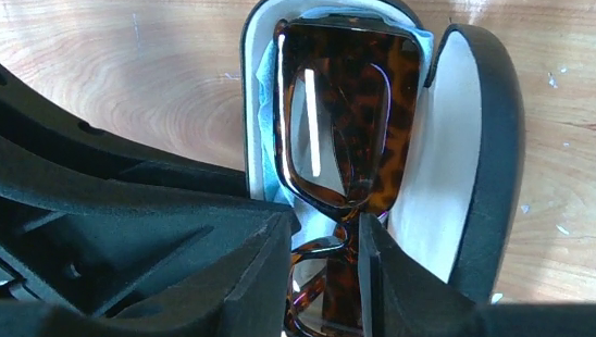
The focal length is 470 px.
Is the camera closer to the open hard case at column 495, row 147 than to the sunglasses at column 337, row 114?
Yes

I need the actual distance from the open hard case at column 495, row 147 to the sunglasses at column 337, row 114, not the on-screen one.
Approx. 0.056 m

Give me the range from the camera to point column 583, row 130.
Approx. 0.136 m

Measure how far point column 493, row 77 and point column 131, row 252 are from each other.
Approx. 0.128 m

